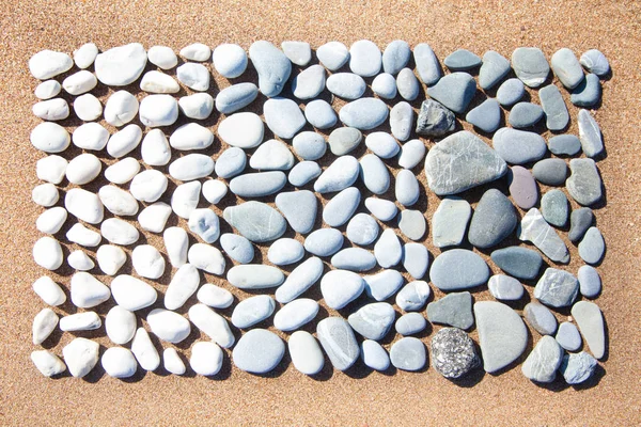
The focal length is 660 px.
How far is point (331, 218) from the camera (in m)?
0.542
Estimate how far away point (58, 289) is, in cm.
53.8
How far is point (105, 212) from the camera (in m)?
0.550
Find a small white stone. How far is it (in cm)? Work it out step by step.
Location: (144, 350)
Opposite edges: (137, 330), (153, 369)
Span in the image = √((153 − 137)² + (369 − 330)²) = 42 px
True span ≈ 3.5 cm
Depth = focal length × true span ÷ span in the image = 660 × 3.5 ÷ 42 = 55.0 cm
